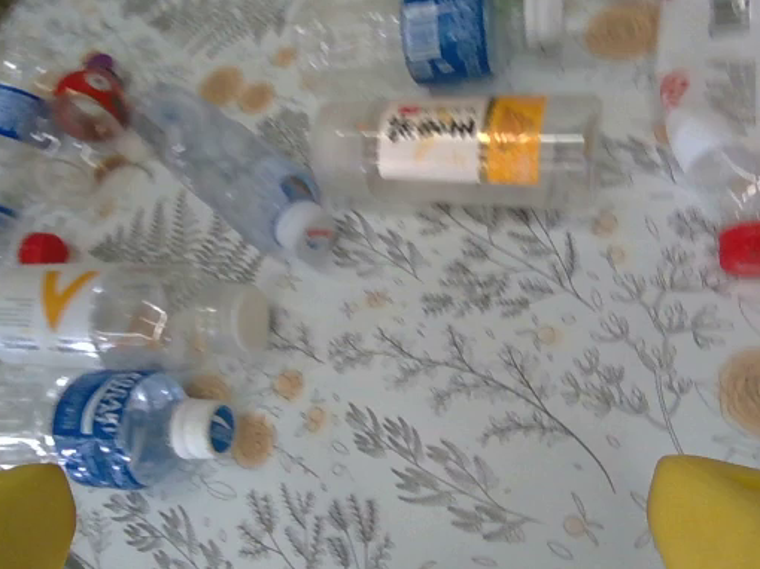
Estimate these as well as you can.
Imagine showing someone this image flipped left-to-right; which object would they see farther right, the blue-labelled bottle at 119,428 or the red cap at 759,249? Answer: The blue-labelled bottle.
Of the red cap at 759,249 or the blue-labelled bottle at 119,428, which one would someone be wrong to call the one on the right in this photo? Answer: The blue-labelled bottle.
